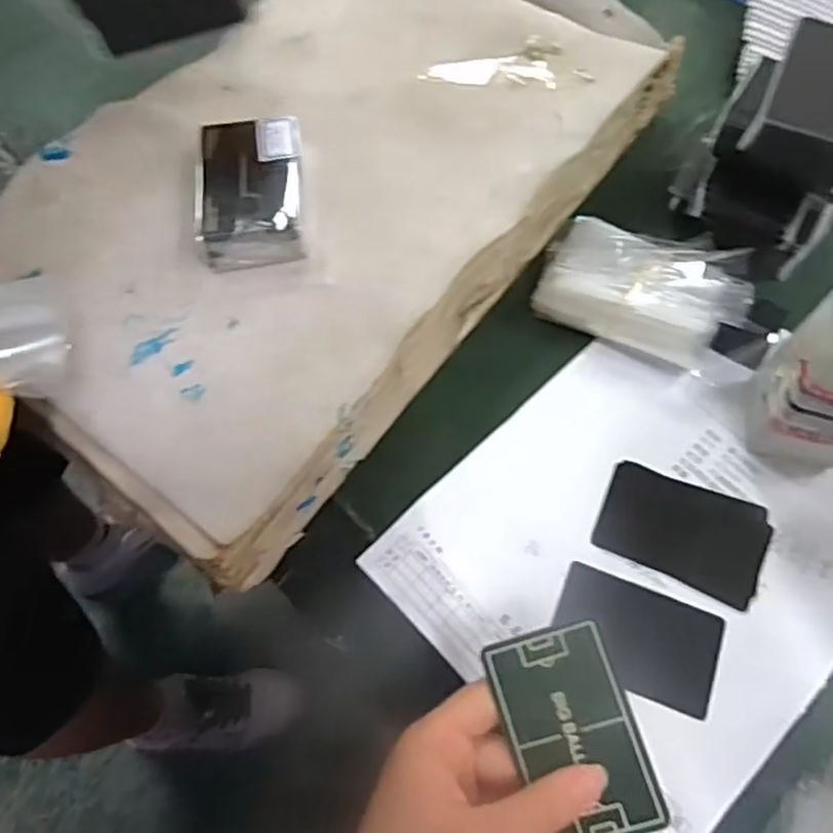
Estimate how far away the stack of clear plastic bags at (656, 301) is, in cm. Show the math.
Edge pixels: (549, 249), (747, 320)
Actual span: about 13.1 cm
Apparent span = sqrt((747 - 549)^2 + (320 - 249)^2) = 210 px
Focal length: about 690 px
Distance = focal length * actual span / apparent span = 690 * 13.1 / 210 = 43.0 cm
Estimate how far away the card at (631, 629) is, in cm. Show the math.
Edge pixels: (555, 608), (716, 671)
Actual span: about 9.1 cm
Apparent span = sqrt((716 - 555)^2 + (671 - 608)^2) = 173 px
Distance = focal length * actual span / apparent span = 690 * 9.1 / 173 = 36.3 cm
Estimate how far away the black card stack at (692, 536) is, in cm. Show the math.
Edge pixels: (601, 505), (763, 564)
Actual span: about 9.7 cm
Apparent span = sqrt((763 - 601)^2 + (564 - 505)^2) = 172 px
Distance = focal length * actual span / apparent span = 690 * 9.7 / 172 = 38.9 cm
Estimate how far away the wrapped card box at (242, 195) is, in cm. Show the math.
Edge pixels: (250, 120), (250, 269)
Actual span: about 8.6 cm
Apparent span = 269 - 120 = 149 px
Distance = focal length * actual span / apparent span = 690 * 8.6 / 149 = 39.8 cm
